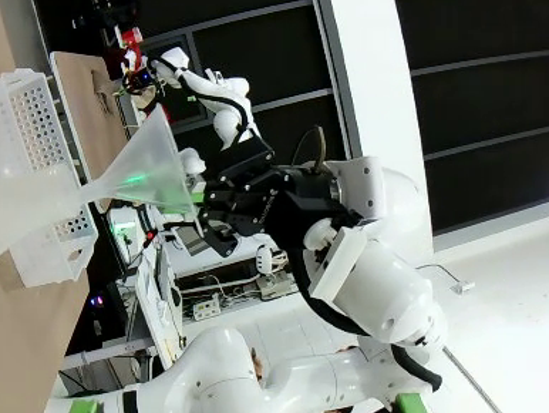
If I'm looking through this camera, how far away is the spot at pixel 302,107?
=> Around 173.4 in.
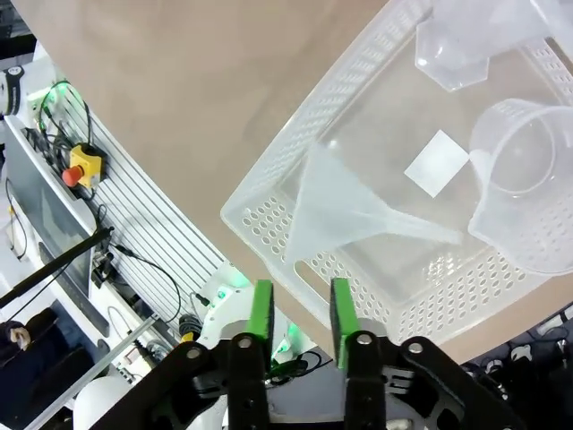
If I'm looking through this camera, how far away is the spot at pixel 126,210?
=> Around 27.5 in.
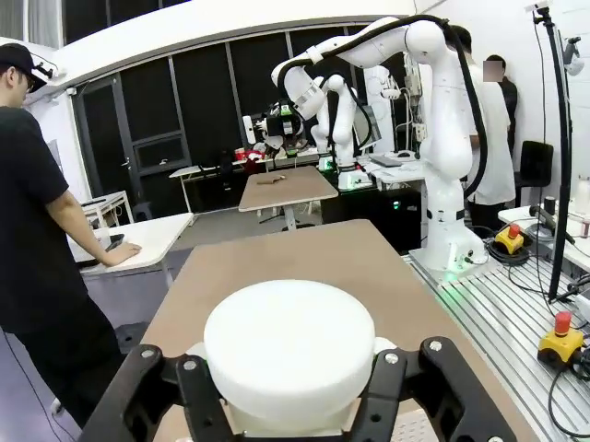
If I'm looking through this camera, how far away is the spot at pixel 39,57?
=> Around 118.6 in.
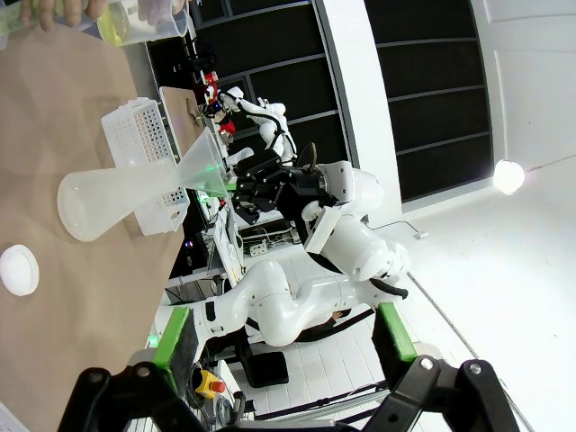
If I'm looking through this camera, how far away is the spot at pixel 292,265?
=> Around 176.8 in.
